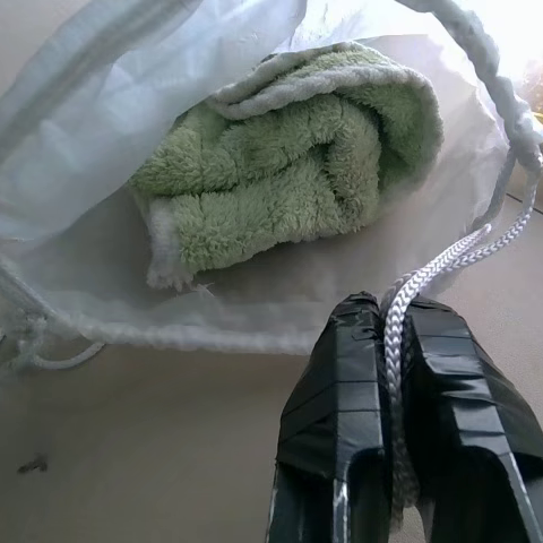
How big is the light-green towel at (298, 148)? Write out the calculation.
Physical span: about 10.6 cm
Edges: (140, 200), (435, 104)
Apparent span = sqrt((435 - 140)^2 + (200 - 104)^2) = 310 px
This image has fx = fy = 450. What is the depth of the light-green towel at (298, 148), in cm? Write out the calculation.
Depth = focal length * physical span / apparent span = 450 * 10.6 / 310 = 15.4 cm
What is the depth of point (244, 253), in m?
0.159
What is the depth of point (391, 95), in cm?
14.9
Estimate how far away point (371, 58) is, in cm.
14.7
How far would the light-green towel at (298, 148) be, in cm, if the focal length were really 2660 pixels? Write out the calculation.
Depth = focal length * physical span / apparent span = 2660 * 10.6 / 310 = 91.0 cm
